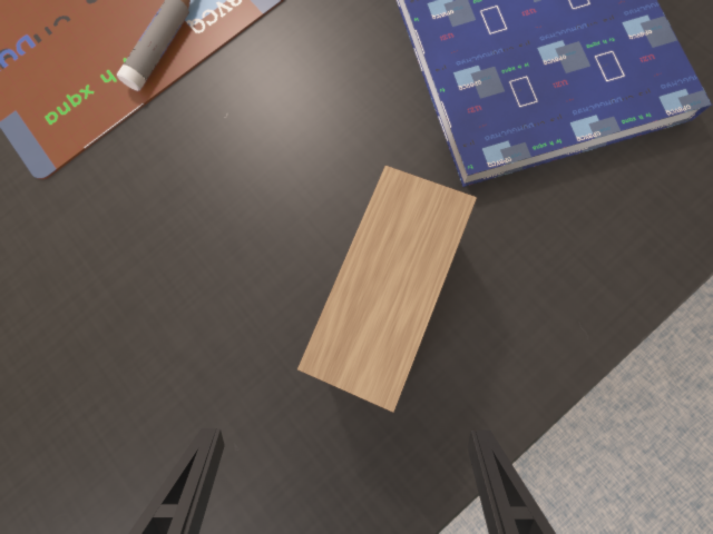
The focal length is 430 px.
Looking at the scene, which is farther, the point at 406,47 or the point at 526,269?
the point at 406,47

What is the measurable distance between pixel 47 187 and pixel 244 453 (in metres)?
0.235

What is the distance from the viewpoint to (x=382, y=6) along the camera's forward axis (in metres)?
0.317

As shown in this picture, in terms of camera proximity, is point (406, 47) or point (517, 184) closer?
point (517, 184)

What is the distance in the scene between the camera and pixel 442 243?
204 mm

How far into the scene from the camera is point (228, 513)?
253mm

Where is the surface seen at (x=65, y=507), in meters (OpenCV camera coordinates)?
(-0.178, 0.147, 0.261)

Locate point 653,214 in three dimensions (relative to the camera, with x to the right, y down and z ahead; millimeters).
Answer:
(186, -33, 269)

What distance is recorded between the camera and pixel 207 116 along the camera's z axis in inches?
12.19

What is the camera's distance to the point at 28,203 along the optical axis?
0.307 metres

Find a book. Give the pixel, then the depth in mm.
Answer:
(547, 77), 274 mm

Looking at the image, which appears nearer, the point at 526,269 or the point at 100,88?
the point at 526,269

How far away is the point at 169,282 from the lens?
286 mm

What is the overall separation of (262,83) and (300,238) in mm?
121

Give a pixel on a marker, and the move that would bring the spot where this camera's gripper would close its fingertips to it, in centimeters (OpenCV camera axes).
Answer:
(154, 42), offset (-14.1, -21.6, 16.8)

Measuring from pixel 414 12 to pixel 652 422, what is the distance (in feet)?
3.191

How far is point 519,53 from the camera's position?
0.279 metres

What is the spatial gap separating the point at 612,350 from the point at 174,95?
0.342 metres

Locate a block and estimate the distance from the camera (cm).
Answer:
(388, 287), 20.2 cm

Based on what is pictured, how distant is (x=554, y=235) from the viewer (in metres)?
0.271
